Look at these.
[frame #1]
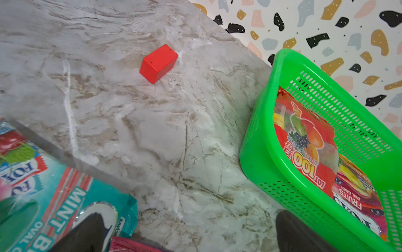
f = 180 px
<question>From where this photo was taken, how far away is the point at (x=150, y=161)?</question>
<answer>About 21.5 cm</answer>
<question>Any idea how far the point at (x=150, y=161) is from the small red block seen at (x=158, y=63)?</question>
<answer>About 13.0 cm</answer>
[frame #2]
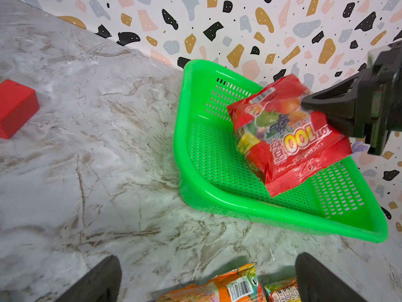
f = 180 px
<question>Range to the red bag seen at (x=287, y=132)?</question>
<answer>About 23.6 cm</answer>
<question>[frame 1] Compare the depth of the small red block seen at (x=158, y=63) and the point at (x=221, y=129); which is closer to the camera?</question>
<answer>The small red block seen at (x=158, y=63)</answer>
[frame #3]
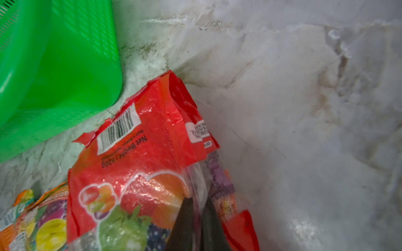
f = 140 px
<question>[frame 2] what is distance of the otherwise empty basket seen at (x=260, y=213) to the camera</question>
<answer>About 18.2 cm</answer>
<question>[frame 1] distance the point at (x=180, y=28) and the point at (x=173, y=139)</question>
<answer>About 24.0 cm</answer>
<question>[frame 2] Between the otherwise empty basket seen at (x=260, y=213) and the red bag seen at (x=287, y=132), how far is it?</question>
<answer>About 11.3 cm</answer>
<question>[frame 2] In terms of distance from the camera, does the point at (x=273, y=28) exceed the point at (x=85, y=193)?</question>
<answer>Yep</answer>
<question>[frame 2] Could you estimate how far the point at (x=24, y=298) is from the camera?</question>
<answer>About 14.8 cm</answer>
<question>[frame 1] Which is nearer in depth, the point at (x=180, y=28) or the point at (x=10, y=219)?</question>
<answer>The point at (x=10, y=219)</answer>
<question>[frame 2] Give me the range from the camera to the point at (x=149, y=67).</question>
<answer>About 40.9 cm</answer>
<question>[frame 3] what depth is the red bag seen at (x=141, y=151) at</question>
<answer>About 9.7 cm</answer>
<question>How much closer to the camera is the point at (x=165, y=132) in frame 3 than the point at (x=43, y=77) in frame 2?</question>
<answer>18.8 cm</answer>
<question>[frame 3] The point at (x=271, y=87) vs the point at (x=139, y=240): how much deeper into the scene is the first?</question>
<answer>About 3.2 cm</answer>
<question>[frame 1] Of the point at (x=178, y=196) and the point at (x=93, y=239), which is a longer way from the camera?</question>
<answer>The point at (x=178, y=196)</answer>
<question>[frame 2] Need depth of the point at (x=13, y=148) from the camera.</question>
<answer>About 21.0 cm</answer>
